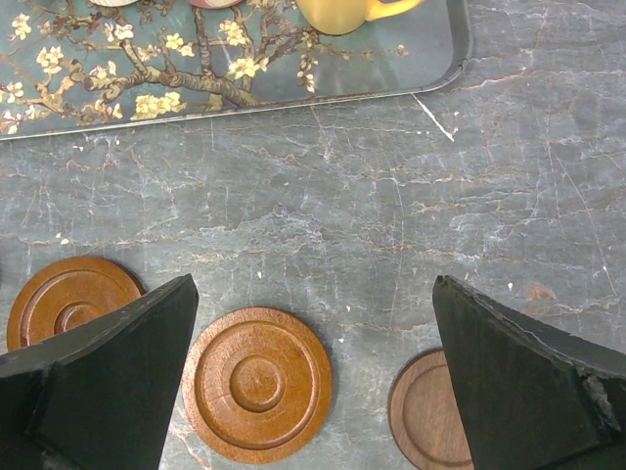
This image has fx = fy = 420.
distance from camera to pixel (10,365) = 72 millimetres.
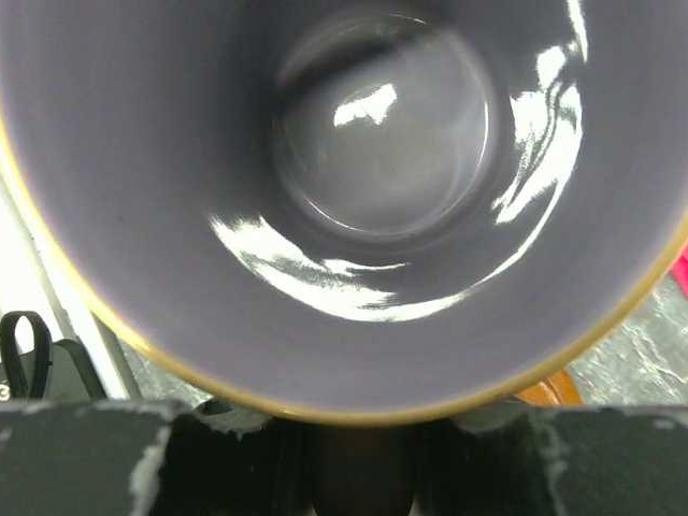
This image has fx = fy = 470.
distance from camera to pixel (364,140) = 140 millimetres.
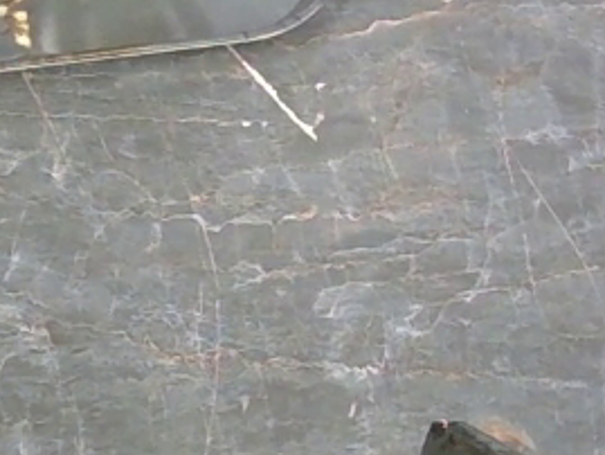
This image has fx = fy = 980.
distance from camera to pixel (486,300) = 381 millimetres.
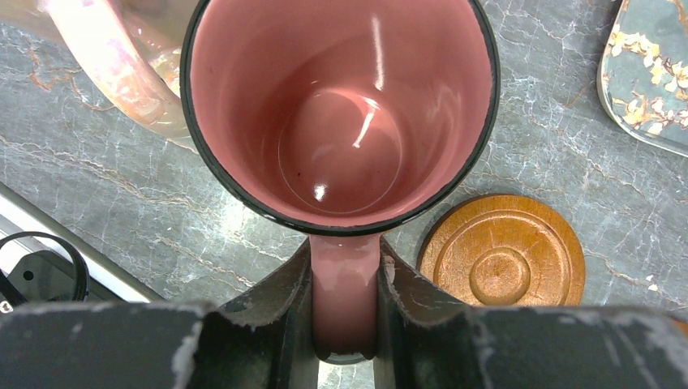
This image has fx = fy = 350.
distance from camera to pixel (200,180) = 223 millimetres.
